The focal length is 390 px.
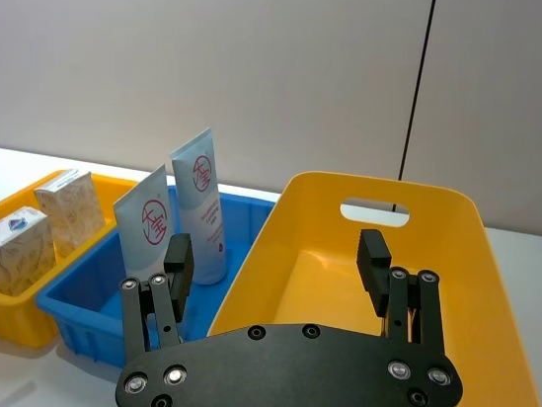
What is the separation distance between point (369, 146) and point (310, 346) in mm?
516

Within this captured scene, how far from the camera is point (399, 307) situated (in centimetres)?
14.9

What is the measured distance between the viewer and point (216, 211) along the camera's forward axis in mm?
433

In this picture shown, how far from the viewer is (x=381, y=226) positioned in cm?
47.2

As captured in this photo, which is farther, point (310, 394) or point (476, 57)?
point (476, 57)

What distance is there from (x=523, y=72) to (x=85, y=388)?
613 mm

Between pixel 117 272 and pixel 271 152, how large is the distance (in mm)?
316

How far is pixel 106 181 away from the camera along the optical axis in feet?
1.827

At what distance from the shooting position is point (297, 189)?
45.9 centimetres

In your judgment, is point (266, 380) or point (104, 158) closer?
point (266, 380)

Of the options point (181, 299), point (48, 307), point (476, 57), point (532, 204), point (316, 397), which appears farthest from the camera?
point (532, 204)

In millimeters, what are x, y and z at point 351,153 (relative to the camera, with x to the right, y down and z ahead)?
(127, -78, 611)

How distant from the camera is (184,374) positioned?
115 millimetres

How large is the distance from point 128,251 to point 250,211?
0.729 feet

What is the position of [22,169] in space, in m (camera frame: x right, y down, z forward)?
(-0.485, -0.066, 0.737)

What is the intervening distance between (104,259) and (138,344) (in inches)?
12.26

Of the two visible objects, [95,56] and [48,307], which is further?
[95,56]

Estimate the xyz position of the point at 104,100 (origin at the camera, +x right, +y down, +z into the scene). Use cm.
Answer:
(-30.3, -18.7, 69.2)

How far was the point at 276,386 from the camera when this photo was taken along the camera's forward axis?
0.107m

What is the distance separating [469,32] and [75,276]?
53.9cm

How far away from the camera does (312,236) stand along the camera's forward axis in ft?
1.655

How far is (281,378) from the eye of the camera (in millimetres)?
110

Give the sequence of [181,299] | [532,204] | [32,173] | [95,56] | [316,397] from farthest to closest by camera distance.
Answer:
[32,173] > [95,56] > [532,204] > [181,299] > [316,397]
